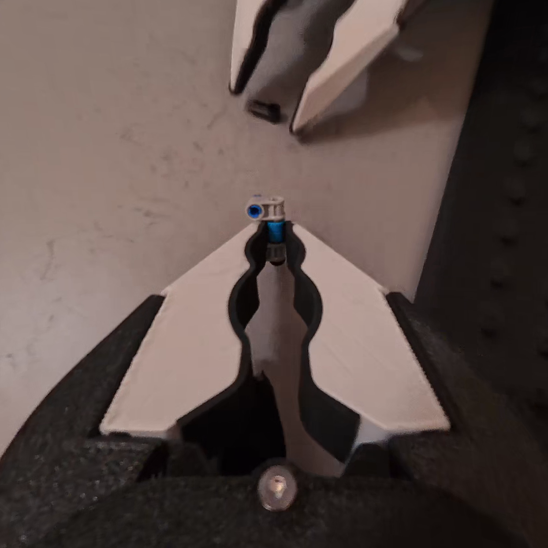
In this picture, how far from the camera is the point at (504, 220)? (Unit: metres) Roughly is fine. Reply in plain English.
0.16 m.
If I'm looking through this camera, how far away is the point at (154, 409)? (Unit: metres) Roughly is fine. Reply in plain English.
It's roughly 0.07 m from the lens.
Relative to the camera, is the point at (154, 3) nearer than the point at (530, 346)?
Nope
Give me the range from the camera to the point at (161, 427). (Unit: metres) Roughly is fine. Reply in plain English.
The point at (161, 427) sits about 0.07 m away.
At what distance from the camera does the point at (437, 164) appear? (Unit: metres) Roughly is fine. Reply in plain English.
About 0.19 m.
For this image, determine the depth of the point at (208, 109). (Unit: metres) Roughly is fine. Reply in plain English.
The camera is 0.19 m from the point at (208, 109).
